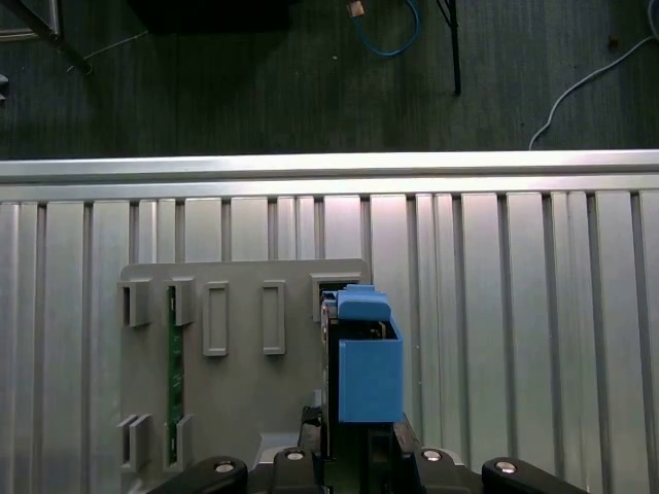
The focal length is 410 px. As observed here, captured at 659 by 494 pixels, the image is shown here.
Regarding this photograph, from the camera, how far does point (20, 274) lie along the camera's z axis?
341mm

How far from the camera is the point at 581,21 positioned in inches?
49.39

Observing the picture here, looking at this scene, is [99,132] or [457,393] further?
[99,132]

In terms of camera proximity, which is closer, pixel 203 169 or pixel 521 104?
pixel 203 169

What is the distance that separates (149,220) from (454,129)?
3.522 ft

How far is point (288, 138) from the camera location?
3.931 ft

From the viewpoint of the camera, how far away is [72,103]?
3.917ft

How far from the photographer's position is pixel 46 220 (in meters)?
0.344

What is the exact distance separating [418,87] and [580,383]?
106.9 centimetres

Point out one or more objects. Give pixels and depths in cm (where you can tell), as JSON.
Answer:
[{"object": "holder", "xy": [237, 391], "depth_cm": 33.1}, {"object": "blue cord", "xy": [387, 55]}, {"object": "thin green board", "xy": [174, 377], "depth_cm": 31.4}]

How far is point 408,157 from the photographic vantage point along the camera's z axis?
1.161 ft

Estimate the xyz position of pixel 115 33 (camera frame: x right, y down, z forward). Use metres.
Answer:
(-0.643, -0.657, 1.209)

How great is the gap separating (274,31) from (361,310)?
129.9 cm

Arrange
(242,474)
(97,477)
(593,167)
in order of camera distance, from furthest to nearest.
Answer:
(593,167)
(97,477)
(242,474)

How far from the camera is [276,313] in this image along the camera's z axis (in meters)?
0.329

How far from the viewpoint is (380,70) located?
1224 millimetres

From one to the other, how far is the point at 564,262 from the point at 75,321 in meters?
0.421

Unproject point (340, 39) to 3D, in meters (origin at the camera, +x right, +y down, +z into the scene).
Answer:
(0.031, -0.644, 1.226)
